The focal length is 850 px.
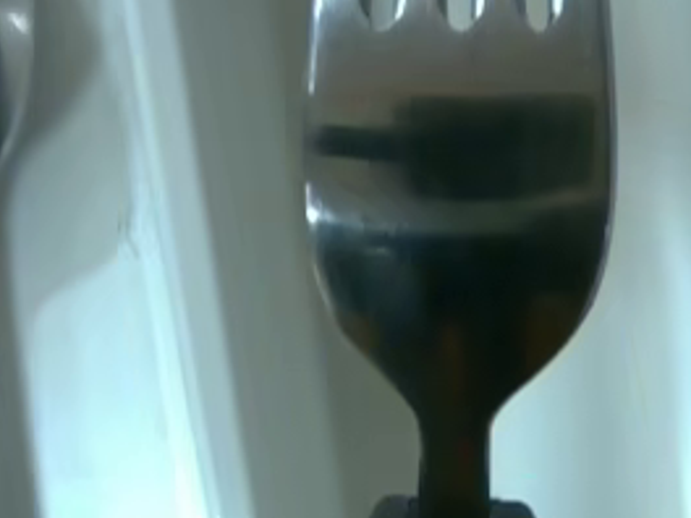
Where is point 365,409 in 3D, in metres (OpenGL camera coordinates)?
(0.004, -0.030, -0.170)

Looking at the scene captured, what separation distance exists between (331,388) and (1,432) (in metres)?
0.062

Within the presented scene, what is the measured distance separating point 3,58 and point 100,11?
0.020m

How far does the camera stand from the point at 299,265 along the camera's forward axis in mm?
162

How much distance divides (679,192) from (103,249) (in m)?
0.115

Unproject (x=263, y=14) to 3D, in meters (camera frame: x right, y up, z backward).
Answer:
(-0.015, 0.046, -0.161)

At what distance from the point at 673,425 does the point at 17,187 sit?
0.459 feet

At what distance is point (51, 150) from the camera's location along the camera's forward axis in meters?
0.161

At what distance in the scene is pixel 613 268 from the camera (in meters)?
0.173

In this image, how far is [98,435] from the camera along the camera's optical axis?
0.566 feet

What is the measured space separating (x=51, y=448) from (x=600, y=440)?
0.110 m

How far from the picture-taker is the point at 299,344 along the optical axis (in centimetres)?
16.6

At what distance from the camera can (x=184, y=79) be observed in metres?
0.160

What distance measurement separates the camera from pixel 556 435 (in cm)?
17.5

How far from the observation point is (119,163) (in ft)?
0.551

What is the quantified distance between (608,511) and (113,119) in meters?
0.129

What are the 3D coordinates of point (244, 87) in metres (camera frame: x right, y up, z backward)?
(-0.018, 0.032, -0.160)

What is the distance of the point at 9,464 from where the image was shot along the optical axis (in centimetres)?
17.1
